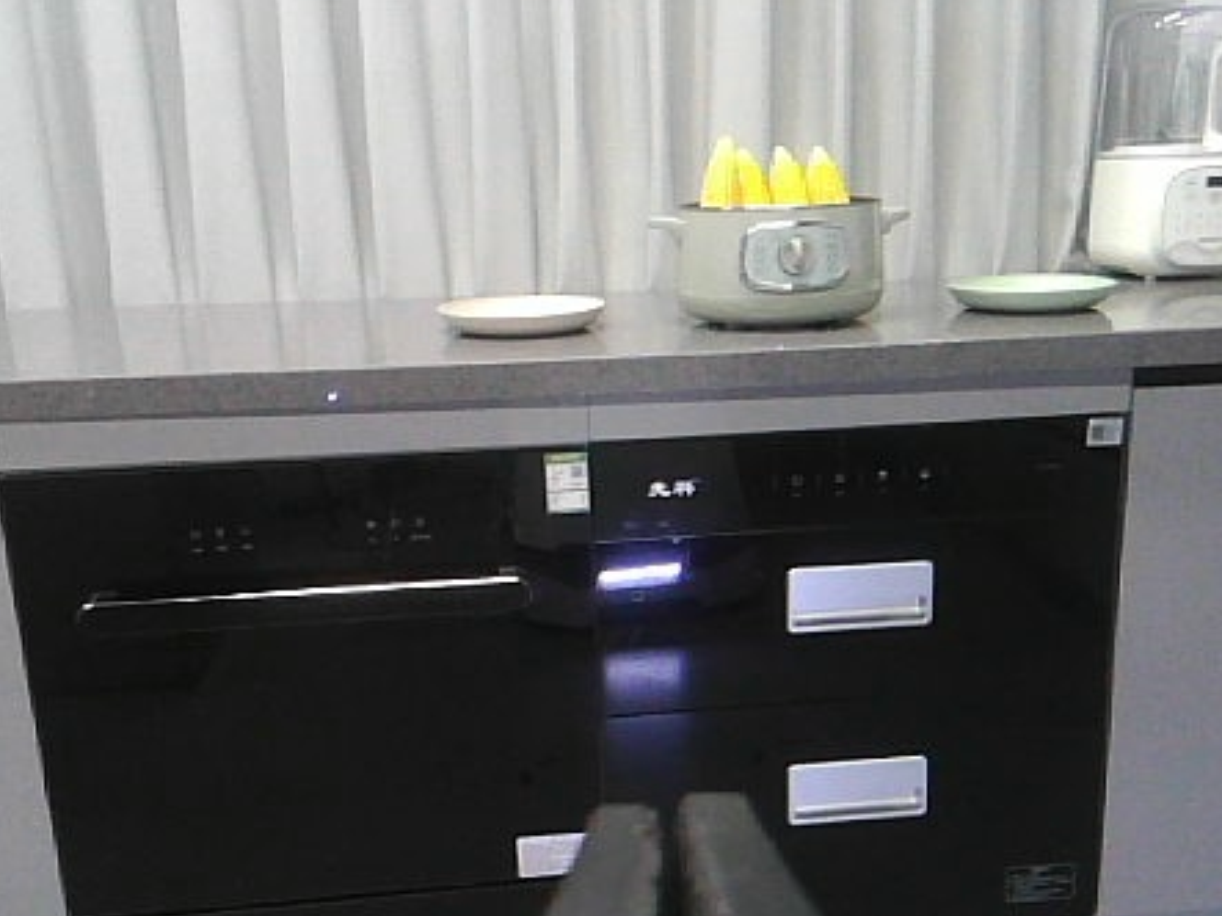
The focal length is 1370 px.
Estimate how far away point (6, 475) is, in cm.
135.2
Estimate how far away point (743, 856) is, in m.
0.11
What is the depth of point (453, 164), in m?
1.93
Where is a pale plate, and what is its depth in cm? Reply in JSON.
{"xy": [519, 315], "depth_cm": 150.2}
